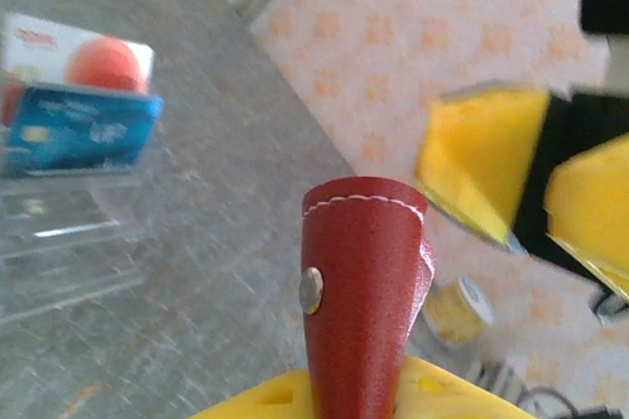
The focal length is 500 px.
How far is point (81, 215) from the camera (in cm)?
33.6
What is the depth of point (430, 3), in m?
0.757
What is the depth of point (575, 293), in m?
0.699
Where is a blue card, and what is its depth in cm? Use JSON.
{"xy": [72, 130], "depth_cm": 27.1}
